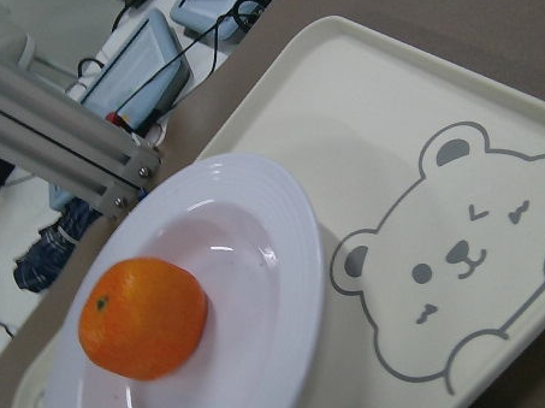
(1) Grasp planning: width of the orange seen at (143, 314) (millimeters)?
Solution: About 67 mm.
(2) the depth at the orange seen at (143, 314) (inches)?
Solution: About 11.8 in.
